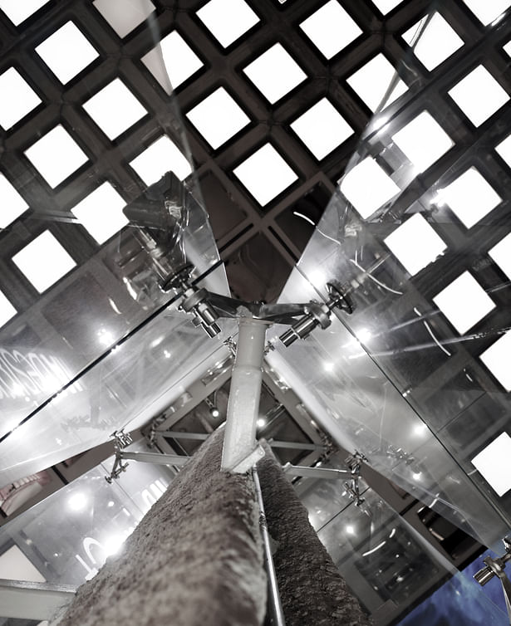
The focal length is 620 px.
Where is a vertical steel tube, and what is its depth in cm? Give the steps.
Position in the image: (268, 560)
Edges: (253, 467), (278, 625)
Size in pixels = sqrt((278 - 253)**2 + (625 - 467)**2) = 160 px
Real size ~ 65.2 cm
Depth = focal length * real size / size in pixels = 620 * 65.2 / 160 = 252.7 cm
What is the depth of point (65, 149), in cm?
377.5
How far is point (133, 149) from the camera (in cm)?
394.6
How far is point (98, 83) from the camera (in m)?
3.833
